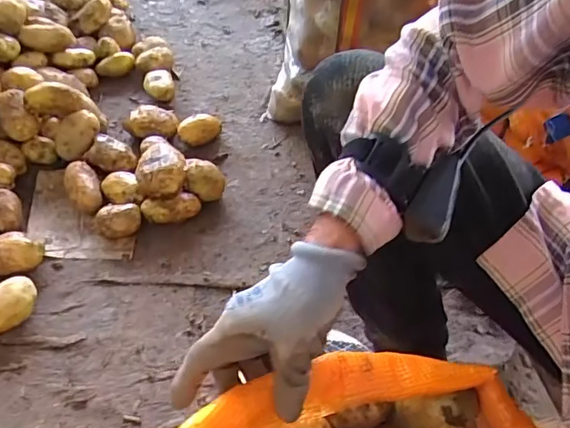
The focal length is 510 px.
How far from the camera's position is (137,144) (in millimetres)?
899

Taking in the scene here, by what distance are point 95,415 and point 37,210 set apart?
34.1 cm

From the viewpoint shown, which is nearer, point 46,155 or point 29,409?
point 29,409

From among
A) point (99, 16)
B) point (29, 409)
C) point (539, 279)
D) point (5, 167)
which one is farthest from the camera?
point (99, 16)

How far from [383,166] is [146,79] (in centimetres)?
82.7

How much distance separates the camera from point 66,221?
817 millimetres

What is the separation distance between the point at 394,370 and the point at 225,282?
1.333 feet

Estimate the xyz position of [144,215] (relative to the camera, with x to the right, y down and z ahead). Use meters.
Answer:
(-0.229, 0.003, 0.827)

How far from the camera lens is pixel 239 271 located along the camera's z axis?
31.98 inches

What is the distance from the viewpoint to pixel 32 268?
0.759 m

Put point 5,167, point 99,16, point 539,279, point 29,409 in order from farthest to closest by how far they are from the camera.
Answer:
1. point 99,16
2. point 5,167
3. point 29,409
4. point 539,279

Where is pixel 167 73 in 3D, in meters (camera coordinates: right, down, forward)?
(-0.256, -0.307, 1.105)

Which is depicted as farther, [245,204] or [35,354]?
[245,204]

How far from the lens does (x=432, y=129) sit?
0.400 m

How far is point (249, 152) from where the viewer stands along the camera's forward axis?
3.260ft

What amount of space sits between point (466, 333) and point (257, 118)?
1.953 feet

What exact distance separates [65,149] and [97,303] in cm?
33.7

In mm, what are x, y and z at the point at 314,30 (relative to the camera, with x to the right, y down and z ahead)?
(54, -332, 916)

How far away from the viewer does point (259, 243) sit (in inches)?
33.60

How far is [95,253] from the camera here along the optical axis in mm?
808

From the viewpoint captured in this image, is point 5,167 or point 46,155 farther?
point 46,155

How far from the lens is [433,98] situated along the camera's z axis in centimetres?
39.3

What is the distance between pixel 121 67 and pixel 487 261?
0.909 meters
